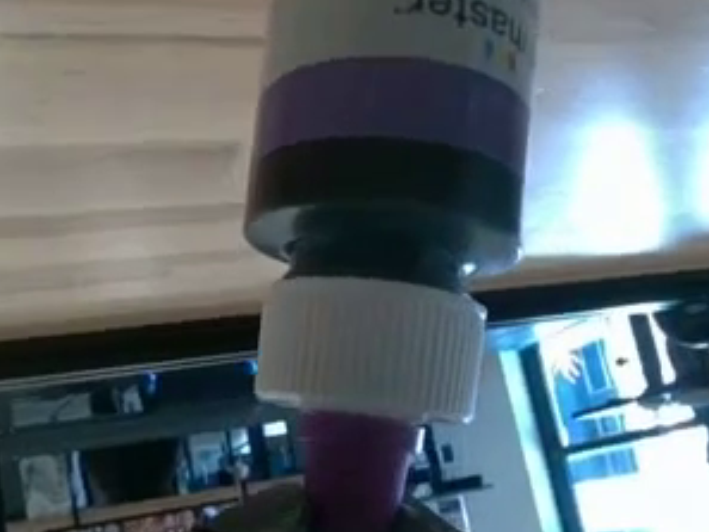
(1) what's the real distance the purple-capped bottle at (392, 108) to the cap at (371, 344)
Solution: Roughly 2.6 centimeters.
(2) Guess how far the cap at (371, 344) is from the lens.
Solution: Roughly 8.7 centimeters.
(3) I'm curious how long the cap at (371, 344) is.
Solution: Roughly 2.6 centimeters.
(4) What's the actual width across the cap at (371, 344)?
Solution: Roughly 1.5 centimeters.
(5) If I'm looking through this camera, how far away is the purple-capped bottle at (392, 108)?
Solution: Roughly 8.4 centimeters.
